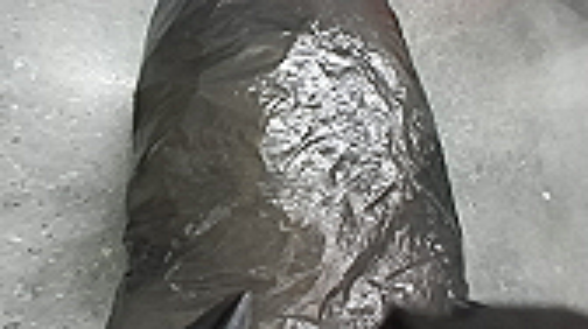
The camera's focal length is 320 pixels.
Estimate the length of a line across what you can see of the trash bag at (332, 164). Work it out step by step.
Physical size: about 21.0 cm
Edge pixels: (138, 164), (442, 164)
Size in pixels = 442 - 138 = 304 px
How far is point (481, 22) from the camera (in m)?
0.75
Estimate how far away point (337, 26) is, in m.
0.21
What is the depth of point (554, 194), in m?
0.80
